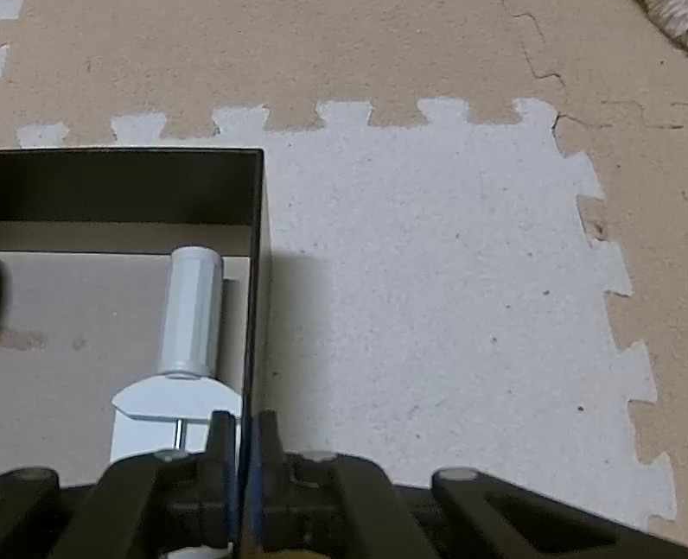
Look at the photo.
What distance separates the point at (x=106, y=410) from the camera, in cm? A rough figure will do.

22

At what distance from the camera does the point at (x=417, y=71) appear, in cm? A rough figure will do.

30

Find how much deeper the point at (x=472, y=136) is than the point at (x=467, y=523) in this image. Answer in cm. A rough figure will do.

21

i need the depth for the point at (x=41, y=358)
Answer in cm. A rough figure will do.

22

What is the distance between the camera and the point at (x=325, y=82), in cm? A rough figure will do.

29

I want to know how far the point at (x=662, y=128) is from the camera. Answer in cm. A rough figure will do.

30

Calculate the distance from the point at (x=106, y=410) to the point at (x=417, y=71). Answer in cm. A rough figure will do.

21

